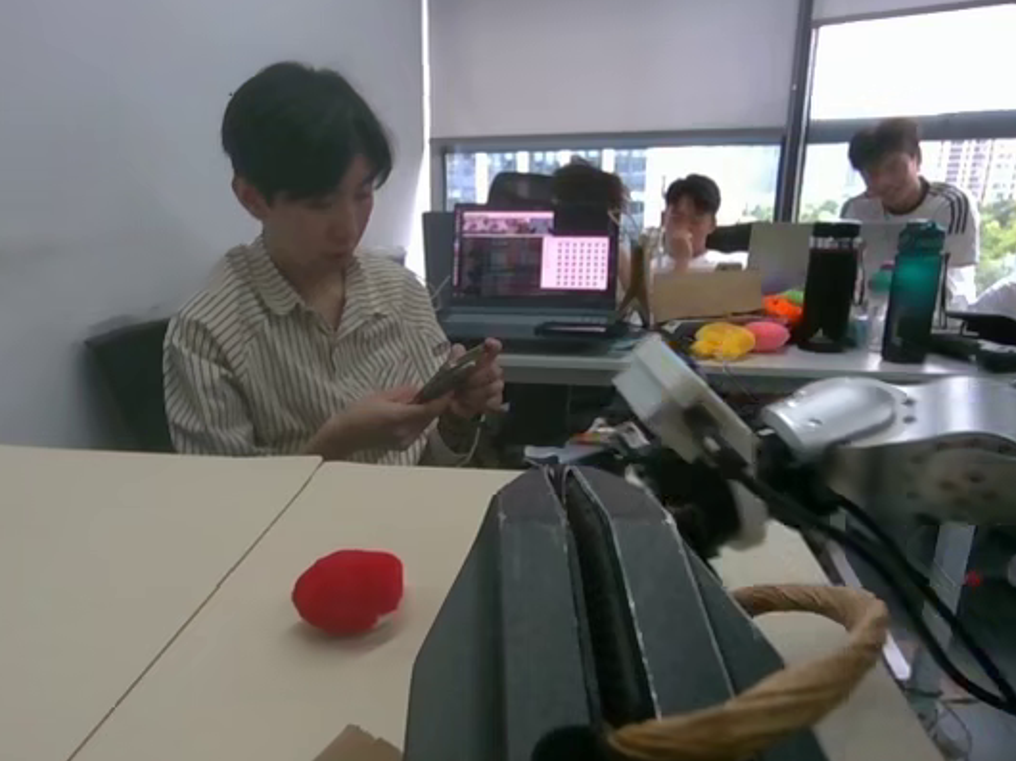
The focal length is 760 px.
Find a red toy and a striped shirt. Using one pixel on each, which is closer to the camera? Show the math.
Red toy: pixel (351, 587), depth ≈ 48.2 cm
Striped shirt: pixel (257, 370), depth ≈ 99.3 cm
Comparison: 48.2 < 99.3
Closer: red toy
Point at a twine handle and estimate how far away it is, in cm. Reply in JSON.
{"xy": [786, 702], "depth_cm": 6.0}
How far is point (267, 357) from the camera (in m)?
0.994
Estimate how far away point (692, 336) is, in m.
1.311
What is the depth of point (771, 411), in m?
0.393
